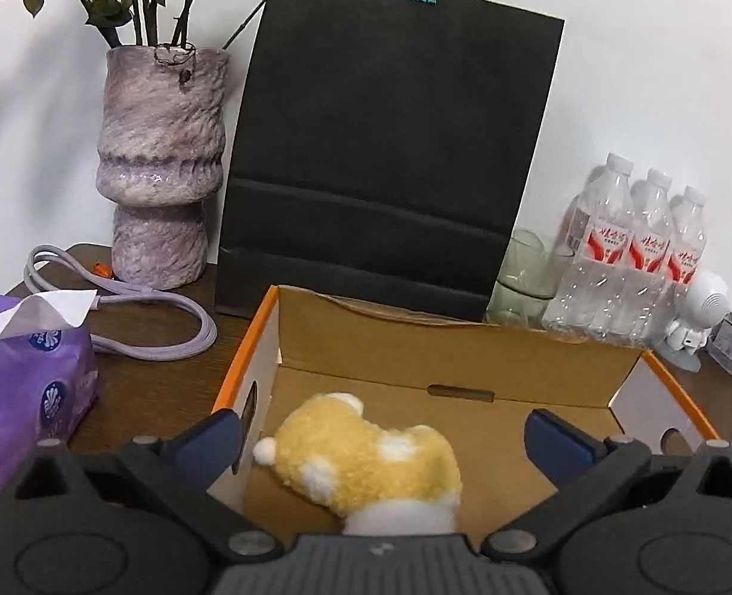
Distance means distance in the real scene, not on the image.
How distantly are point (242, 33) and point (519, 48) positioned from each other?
11.08 inches

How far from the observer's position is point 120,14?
296 mm

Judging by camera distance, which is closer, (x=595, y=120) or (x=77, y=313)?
(x=77, y=313)

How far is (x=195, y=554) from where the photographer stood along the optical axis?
0.05 meters

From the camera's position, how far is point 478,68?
0.33 metres

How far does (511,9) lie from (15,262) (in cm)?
73.2

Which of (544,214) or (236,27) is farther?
(544,214)

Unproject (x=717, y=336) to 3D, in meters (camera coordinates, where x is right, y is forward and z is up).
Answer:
(0.556, 0.544, -0.060)

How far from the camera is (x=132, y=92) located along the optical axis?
1.063 ft

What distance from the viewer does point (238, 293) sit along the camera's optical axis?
407 mm

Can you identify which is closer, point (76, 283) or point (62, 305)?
point (62, 305)

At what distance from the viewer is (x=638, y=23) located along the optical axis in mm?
381

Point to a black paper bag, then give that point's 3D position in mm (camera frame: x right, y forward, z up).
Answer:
[386, 158], at (17, 366, 118)

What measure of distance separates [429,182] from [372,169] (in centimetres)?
5.0

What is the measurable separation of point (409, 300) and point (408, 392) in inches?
3.68

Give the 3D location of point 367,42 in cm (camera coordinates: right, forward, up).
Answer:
(-0.1, 33.0, 21.3)

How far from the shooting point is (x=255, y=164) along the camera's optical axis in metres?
0.36

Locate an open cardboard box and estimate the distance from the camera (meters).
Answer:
[459, 361], 0.354 meters

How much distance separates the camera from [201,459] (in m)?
0.11
